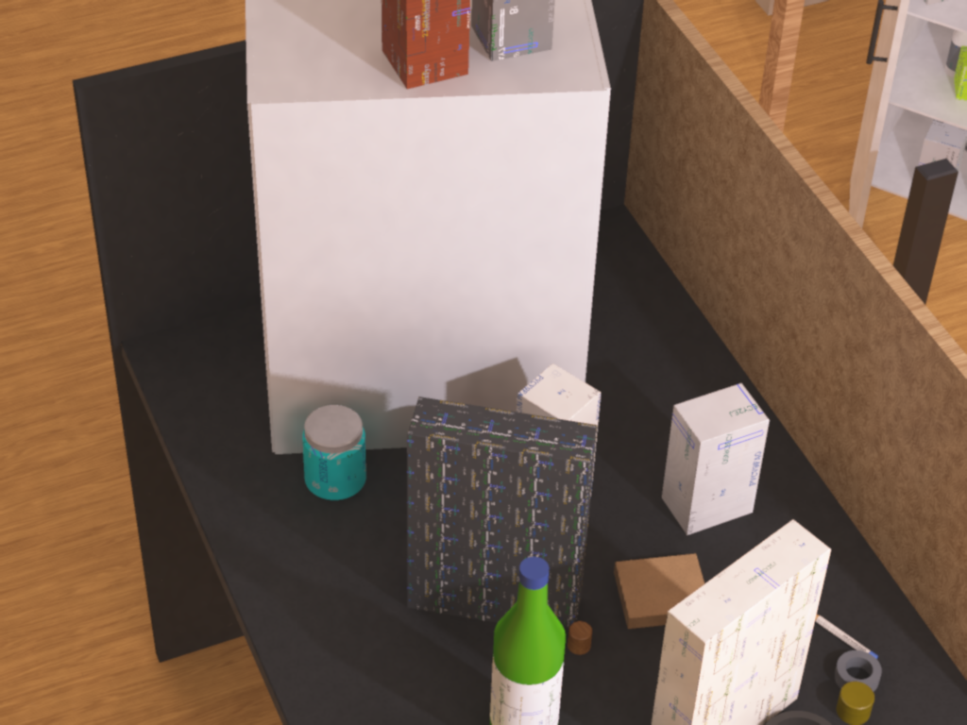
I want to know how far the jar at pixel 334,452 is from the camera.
Close to 2.51 meters.

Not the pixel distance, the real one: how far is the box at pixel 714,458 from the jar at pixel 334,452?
Roughly 0.46 meters.

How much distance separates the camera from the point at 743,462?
2.49 meters from the camera.

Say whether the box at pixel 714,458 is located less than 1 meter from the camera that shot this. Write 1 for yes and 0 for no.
0

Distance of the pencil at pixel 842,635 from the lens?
The depth is 2.44 meters.

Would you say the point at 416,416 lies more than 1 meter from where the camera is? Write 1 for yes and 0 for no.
1

